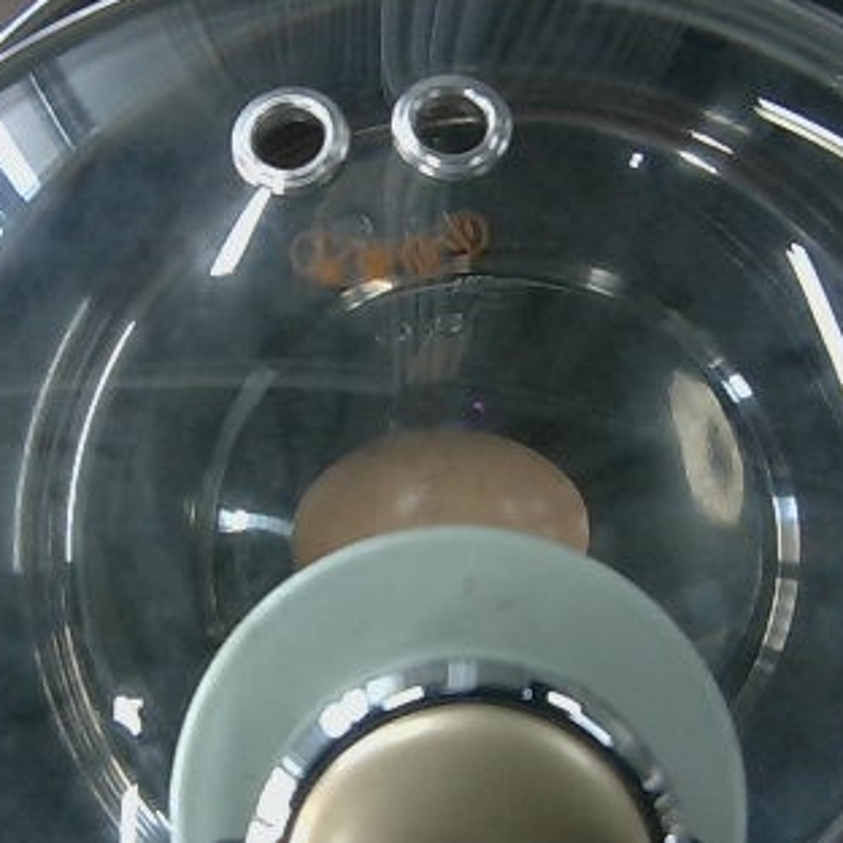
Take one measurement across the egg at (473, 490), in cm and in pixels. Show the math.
True size ≈ 5.3 cm
Opposite edges: (301, 501), (574, 485)
Apparent size = √((574 - 301)² + (501 - 485)²) = 273 px
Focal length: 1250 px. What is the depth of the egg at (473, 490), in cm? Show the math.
Distance = focal length · true size / apparent size = 1250 · 5.3 / 273 = 24.3 cm
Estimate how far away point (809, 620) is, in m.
0.233
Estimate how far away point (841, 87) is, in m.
0.180
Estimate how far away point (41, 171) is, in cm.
19.3
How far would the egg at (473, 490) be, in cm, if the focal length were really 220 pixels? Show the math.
Distance = focal length · true size / apparent size = 220 · 5.3 / 273 = 4.3 cm
